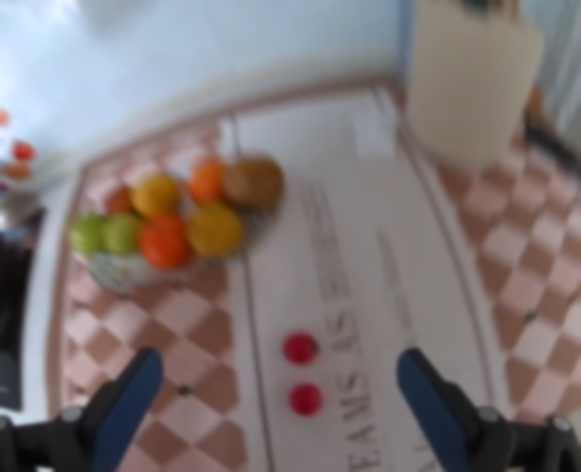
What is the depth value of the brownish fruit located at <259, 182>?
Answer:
28.3 cm.
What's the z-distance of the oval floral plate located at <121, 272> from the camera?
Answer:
34.1 cm.
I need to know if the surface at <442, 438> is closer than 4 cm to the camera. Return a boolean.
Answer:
False
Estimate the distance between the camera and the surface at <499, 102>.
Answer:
23.9 cm.
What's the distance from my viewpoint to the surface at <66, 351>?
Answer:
31.1 cm.
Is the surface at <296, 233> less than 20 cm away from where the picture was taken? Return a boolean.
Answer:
False
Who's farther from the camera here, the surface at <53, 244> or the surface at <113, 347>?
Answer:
The surface at <53, 244>.
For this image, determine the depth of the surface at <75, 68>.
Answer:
32.5 cm.
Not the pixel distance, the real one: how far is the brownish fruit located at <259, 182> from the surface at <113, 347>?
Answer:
26.6 cm.
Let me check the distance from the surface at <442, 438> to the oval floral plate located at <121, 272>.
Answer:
38.2 cm.
